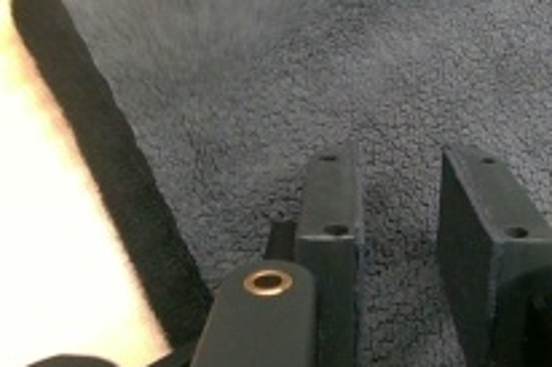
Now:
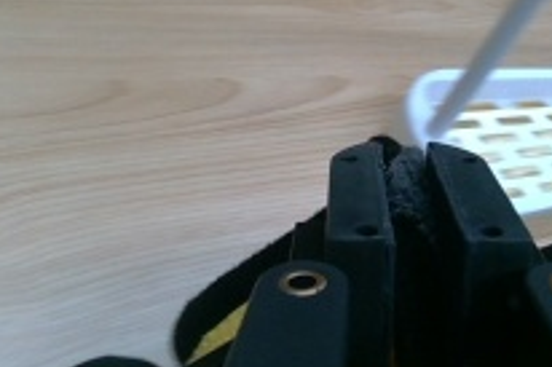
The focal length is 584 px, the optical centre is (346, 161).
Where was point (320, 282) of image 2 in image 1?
on the gripper
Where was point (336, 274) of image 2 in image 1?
on the gripper
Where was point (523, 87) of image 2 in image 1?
out of view
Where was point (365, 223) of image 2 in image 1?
on the gripper
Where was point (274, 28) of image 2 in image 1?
out of view
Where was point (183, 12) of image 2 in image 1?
out of view
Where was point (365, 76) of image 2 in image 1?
out of view
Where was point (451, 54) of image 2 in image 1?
out of view
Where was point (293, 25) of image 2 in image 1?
out of view
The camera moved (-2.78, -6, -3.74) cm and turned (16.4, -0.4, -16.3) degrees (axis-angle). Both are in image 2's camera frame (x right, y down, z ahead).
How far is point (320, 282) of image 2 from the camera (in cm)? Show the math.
Match in image 1: it moves with the camera, so can't triangulate
Depth by eye ~ 7.1 cm
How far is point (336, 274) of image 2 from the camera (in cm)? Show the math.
Match in image 1: it moves with the camera, so can't triangulate
Depth by eye ~ 7.2 cm
